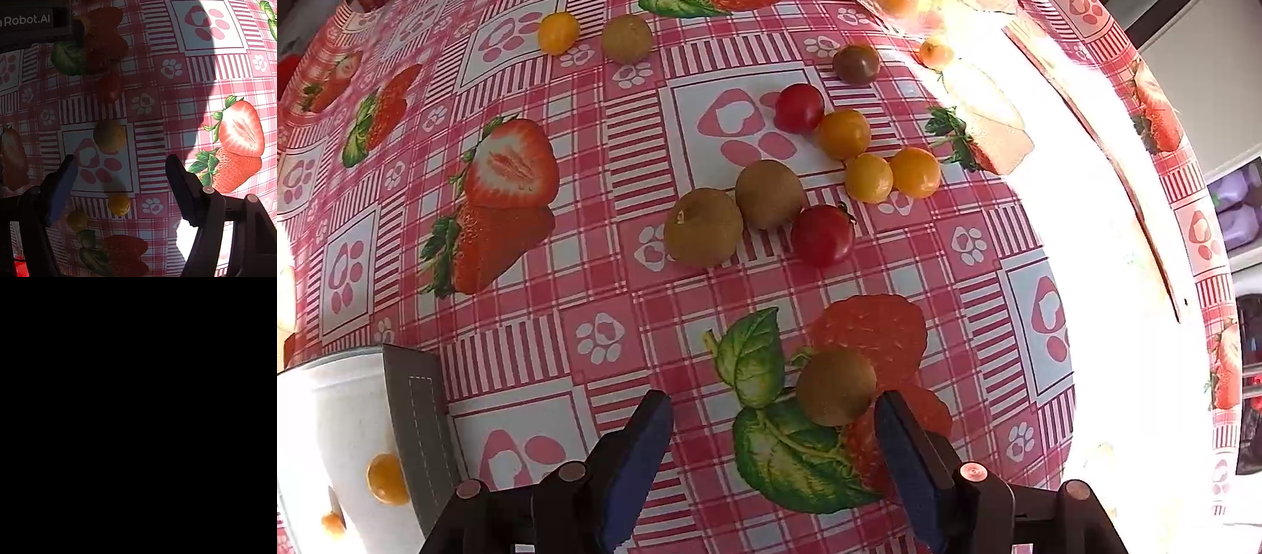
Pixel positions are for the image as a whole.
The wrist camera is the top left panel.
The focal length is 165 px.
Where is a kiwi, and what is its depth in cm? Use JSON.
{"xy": [110, 137], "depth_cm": 12.3}
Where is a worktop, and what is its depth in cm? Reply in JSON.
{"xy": [205, 21], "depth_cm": 12.7}
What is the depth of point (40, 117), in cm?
16.1
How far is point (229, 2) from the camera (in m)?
0.12
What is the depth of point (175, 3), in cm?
13.4
